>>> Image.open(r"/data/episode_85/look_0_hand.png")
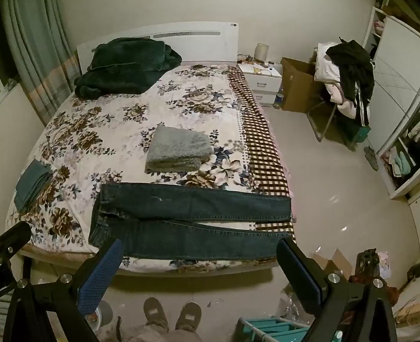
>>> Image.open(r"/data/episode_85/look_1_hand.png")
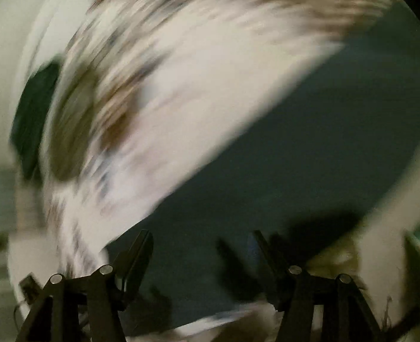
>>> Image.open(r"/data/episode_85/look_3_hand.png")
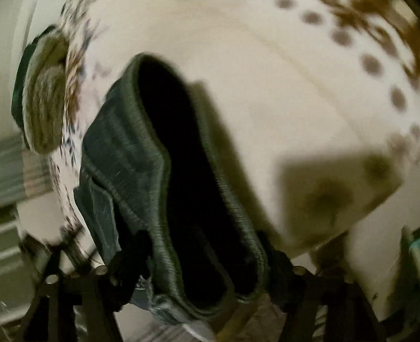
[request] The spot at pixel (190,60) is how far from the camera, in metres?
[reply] Depth: 0.088 m.
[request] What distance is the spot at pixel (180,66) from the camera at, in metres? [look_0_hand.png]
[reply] Looks like 1.608 m.
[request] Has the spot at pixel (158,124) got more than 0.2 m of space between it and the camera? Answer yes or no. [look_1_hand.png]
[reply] no
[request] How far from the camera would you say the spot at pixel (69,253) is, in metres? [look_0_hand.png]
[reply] The depth is 0.577 m.
